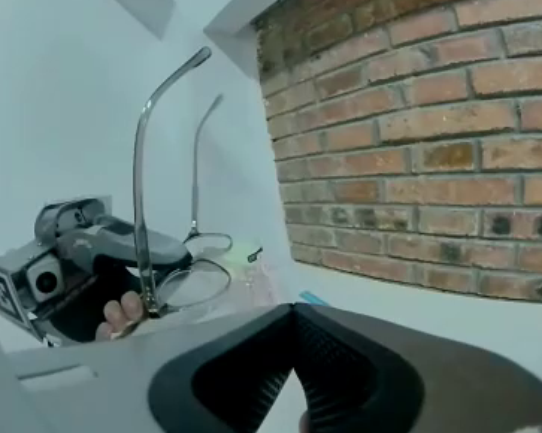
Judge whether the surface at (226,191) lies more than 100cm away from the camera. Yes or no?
No.
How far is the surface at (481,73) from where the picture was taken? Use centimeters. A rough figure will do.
It's about 22cm away.
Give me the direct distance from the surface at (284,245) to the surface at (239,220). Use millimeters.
About 162mm.
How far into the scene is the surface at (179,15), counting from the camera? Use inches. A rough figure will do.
Roughly 17in.
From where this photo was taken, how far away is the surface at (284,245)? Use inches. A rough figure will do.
Close to 26in.
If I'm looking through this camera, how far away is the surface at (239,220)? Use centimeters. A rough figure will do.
The camera is 58cm from the surface at (239,220).
